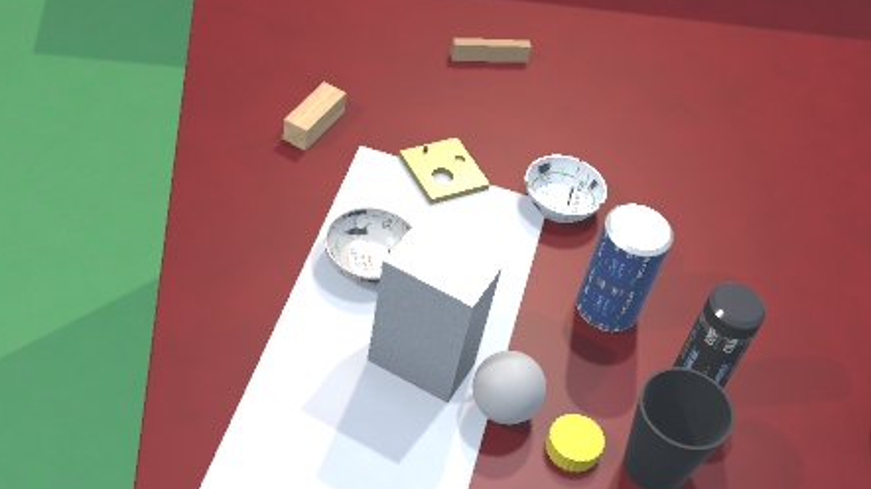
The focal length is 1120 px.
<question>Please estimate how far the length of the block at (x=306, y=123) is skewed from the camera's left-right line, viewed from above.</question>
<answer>roughly 61 degrees</answer>
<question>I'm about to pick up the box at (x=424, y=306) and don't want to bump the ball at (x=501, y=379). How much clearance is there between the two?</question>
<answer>roughly 1 cm</answer>
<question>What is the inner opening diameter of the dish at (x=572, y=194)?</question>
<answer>roughly 8 cm</answer>
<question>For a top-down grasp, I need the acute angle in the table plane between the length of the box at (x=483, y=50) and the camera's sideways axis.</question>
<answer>roughly 9 degrees</answer>
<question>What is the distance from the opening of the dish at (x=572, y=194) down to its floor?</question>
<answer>roughly 3 cm</answer>
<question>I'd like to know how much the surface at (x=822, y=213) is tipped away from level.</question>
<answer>roughly 0 degrees</answer>
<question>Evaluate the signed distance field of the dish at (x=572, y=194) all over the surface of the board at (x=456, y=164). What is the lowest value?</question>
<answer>roughly 4 cm</answer>
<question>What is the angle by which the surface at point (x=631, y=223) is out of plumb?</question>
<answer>roughly 90 degrees</answer>
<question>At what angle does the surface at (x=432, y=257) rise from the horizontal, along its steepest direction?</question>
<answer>roughly 0 degrees</answer>
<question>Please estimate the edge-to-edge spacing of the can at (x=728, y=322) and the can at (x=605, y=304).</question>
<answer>roughly 6 cm</answer>
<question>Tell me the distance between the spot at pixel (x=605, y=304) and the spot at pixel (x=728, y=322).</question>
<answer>roughly 15 cm</answer>
